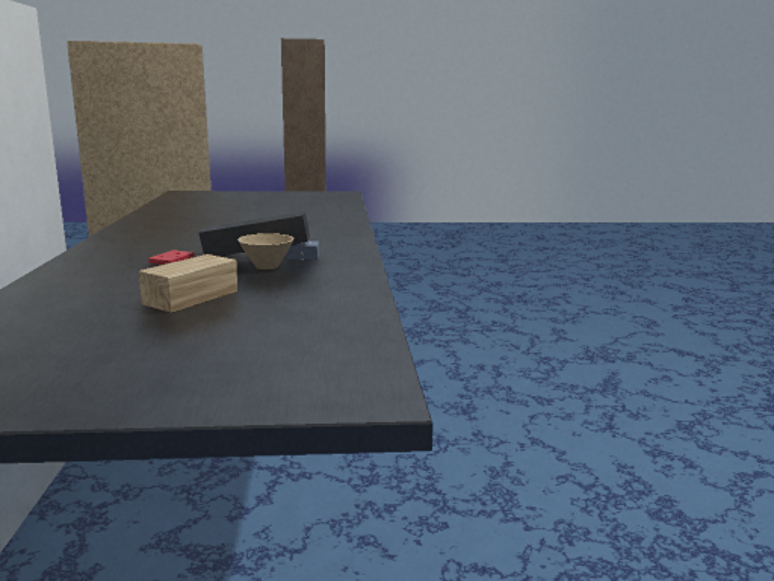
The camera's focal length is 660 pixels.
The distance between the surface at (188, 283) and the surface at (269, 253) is 200 millimeters.
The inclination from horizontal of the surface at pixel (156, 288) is 90°.
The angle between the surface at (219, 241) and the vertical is 0°.
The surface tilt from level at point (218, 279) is 90°.
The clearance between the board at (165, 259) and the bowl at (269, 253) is 112 millimeters.
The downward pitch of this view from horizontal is 16°.
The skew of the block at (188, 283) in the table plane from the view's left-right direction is 57°.
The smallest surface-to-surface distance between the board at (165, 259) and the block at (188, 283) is 148 millimeters.
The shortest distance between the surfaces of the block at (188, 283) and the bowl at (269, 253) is 88 millimeters.
